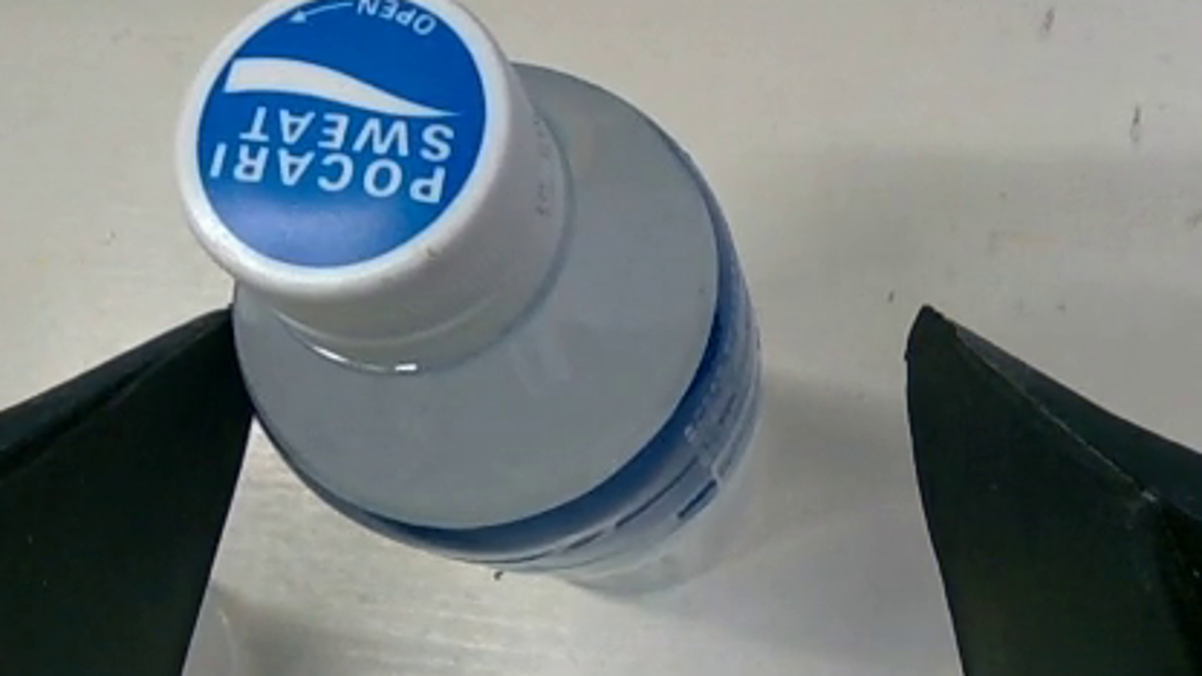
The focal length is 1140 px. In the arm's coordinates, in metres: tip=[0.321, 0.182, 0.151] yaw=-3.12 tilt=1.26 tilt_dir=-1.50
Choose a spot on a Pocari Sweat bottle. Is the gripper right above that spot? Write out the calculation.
Pocari Sweat bottle: pixel (507, 325)
Spot straight below the gripper: (576, 345)
Error right in the picture ~ 0.002 m
Error up in the picture ~ -0.008 m
Picture right, in the arm's axes = (cos(yaw), sin(yaw)) = (cos(-3.12), sin(-3.12)) = (-1.000, -0.022)
Picture up, in the arm's axes = (-sin(yaw), cos(yaw)) = (0.022, -1.000)
Move = error right * picture right + error up * picture up = 0.002 * (-1.000, -0.022) + (-0.008) * (0.022, -1.000) = (-0.002, 0.008) m
Target = tip + move = (0.321, 0.182) + (-0.002, 0.008) = (0.319, 0.190) m
Distance to move = sqrt((-0.002)**2 + 0.008**2) = 0.008 m
Lined up (within 0.02 m)? 0.008 < 0.02, so yes
